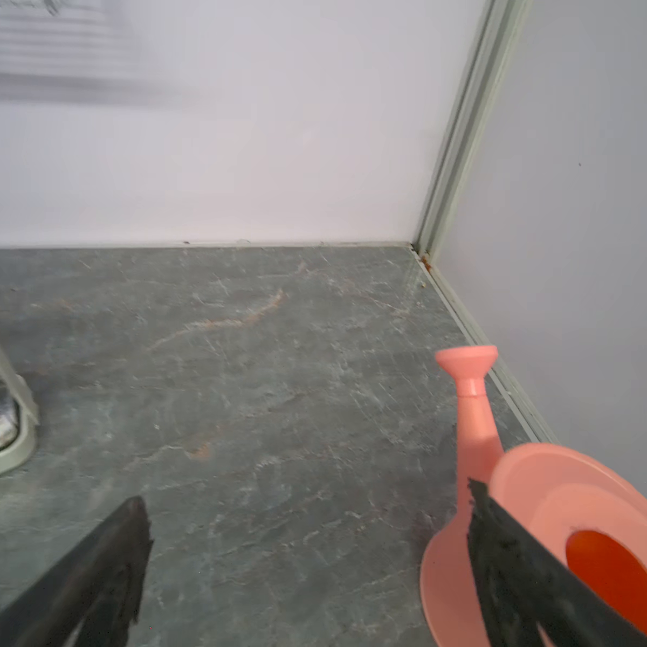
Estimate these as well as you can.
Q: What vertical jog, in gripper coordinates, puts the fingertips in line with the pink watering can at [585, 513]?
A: Down by 7.8 centimeters
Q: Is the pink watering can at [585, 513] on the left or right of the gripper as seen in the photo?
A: Right
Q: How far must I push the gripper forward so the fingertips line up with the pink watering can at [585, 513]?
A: 6.1 centimeters
